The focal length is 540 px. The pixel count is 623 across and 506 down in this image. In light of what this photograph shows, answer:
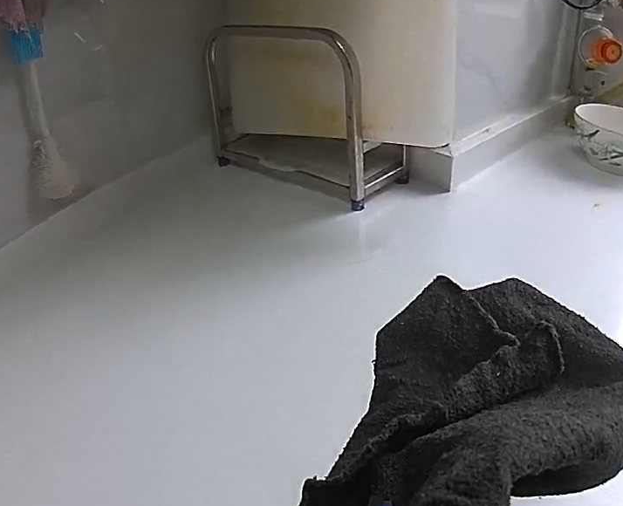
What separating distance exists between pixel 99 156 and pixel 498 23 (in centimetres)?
42.1

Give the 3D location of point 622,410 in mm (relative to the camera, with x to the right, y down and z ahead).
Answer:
(77, 37, 113)

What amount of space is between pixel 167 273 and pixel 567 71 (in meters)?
0.566

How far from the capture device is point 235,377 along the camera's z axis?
33.7 centimetres

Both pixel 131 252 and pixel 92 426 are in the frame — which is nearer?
pixel 92 426

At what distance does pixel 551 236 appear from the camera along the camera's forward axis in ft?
1.440

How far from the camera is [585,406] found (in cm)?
11.5

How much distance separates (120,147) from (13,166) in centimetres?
11.9

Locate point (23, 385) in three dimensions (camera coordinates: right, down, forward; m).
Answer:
(-0.224, 0.084, 0.358)

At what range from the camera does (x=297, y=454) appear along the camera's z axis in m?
0.280

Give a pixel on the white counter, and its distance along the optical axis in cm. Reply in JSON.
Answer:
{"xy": [124, 404], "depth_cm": 32.8}

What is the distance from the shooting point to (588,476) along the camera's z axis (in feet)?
0.343

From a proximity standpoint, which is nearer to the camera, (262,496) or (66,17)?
(262,496)

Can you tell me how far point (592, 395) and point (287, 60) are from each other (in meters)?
0.441

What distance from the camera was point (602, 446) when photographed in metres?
0.103

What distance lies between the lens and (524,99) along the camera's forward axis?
1.964 ft

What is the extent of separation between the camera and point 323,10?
0.441 metres

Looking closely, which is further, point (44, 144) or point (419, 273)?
point (44, 144)

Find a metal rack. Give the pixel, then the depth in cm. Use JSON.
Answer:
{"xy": [291, 97], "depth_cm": 50.6}

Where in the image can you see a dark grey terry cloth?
(501, 404)
